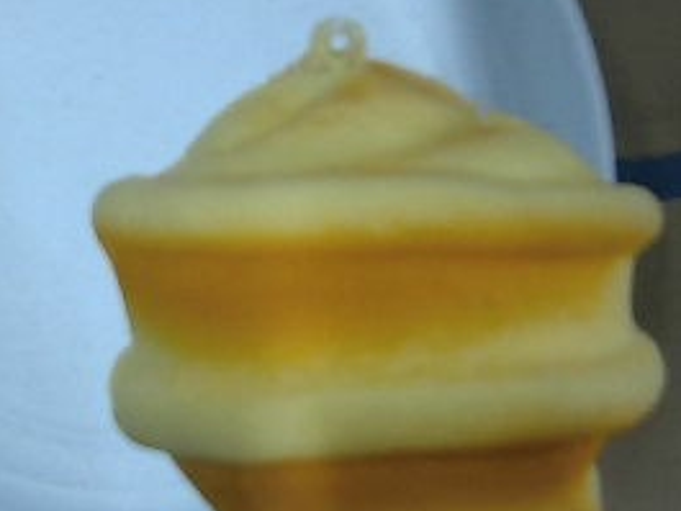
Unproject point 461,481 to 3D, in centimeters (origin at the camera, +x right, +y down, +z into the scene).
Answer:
(1.1, 2.0, 10.7)

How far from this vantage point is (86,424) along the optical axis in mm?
255

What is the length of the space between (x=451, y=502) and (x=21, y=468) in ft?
0.556

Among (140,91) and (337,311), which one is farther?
(140,91)

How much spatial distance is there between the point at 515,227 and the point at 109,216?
0.036 meters

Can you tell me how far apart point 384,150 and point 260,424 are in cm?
2.6

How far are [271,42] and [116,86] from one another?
3.2 cm

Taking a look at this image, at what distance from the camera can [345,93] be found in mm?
109

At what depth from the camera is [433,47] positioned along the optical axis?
0.224m

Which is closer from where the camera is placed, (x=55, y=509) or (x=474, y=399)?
(x=474, y=399)

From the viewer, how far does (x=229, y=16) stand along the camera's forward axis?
22.4 centimetres

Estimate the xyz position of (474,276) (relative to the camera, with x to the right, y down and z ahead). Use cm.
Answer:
(1.1, 0.2, 10.3)

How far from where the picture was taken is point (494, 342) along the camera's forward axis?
0.343 feet

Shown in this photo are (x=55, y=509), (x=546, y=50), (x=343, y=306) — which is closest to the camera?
(x=343, y=306)

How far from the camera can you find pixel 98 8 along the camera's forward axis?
22.4 centimetres

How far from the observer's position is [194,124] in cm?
23.1

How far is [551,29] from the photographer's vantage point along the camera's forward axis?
21.8cm

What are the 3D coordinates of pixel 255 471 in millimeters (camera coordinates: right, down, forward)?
(-7, 18, 103)

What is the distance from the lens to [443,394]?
0.103m

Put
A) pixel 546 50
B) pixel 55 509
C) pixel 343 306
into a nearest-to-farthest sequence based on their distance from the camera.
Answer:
1. pixel 343 306
2. pixel 546 50
3. pixel 55 509

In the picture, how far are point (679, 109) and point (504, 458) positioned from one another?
14.0cm

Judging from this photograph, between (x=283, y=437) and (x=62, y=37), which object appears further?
(x=62, y=37)

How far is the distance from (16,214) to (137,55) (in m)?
0.042
